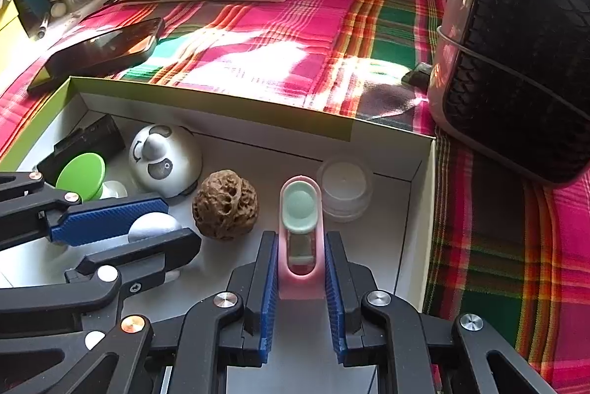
The phone at (125,47) is how far from the pink holder at (293,286)? Tell me briefly.

25.2 cm or so.

Looking at this photo, what's the depth of the pink holder at (293,286)? Answer in a sentence.

I'd estimate 10.4 cm.

Would you mind estimating how wide the pink clip at (301,257) is? Tell me briefly.

Maybe 1.7 cm.

distance from camera to the pink clip at (301,257)? Tell me briefly.

Roughly 10.9 cm from the viewpoint.

In this picture, how far from the camera is the phone at (125,47)? Tell me briefly.

Roughly 23.2 cm.

What would you say the width of the pink holder at (293,286) is? Tell me briefly.

Approximately 1.7 cm.

Can u tell how long the pink holder at (293,286) is
Tell me briefly.

5.0 cm.

